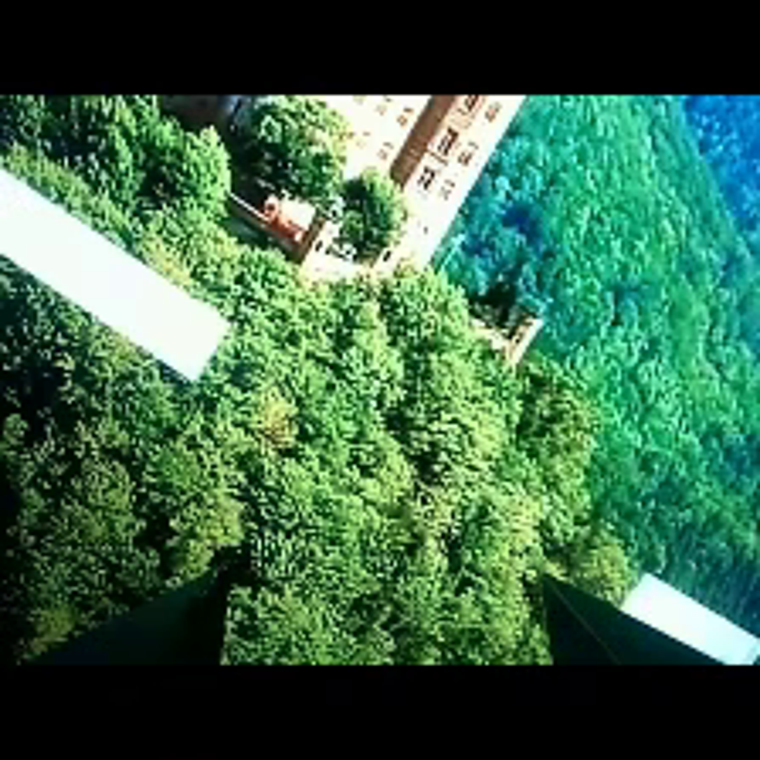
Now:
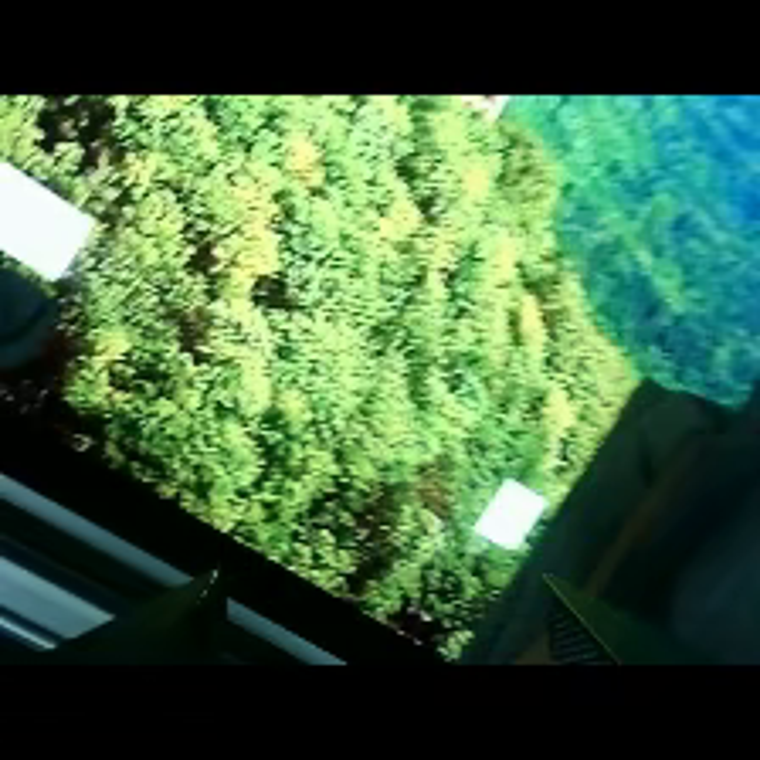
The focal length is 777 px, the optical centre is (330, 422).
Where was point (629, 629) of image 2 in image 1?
on the gripper
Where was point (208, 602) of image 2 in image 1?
on the gripper
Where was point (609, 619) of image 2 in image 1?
on the gripper
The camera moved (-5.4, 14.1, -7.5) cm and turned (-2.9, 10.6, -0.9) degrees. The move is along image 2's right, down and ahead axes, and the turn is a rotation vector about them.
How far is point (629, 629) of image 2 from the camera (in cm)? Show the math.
In image 1: it moves with the camera, so can't triangulate
Depth ~ 15.4 cm
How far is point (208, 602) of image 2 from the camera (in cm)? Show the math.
In image 1: it moves with the camera, so can't triangulate
Depth ~ 18.2 cm
